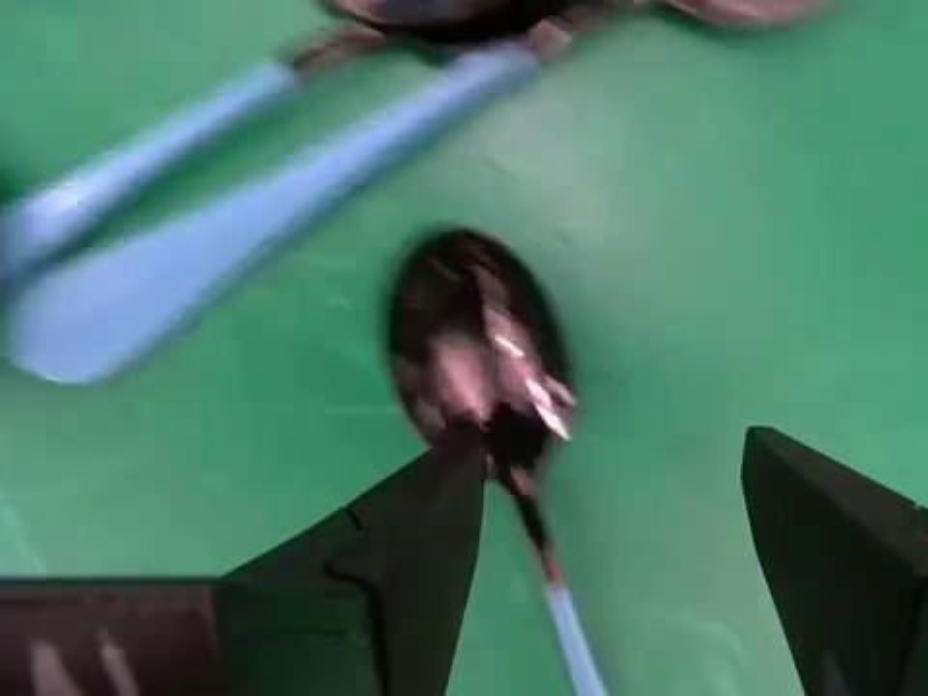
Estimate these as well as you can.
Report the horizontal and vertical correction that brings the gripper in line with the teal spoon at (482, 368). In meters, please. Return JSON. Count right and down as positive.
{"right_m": -0.023, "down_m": -0.009}

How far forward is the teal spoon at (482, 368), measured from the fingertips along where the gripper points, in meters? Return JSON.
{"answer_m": 0.019}

